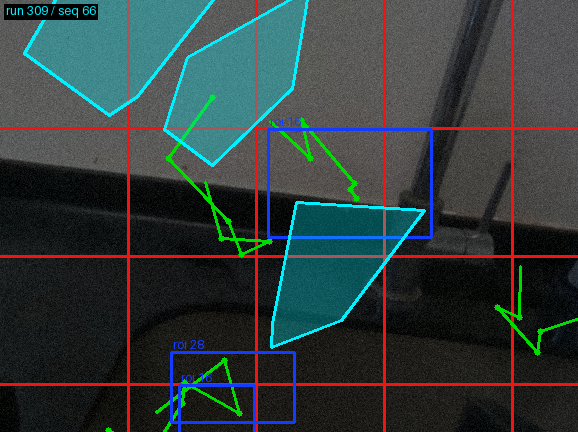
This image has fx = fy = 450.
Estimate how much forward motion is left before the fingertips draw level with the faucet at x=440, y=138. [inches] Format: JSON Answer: {"answer_in": 11.0}
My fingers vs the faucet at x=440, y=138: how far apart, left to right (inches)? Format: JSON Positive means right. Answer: {"right_in": 5.9}
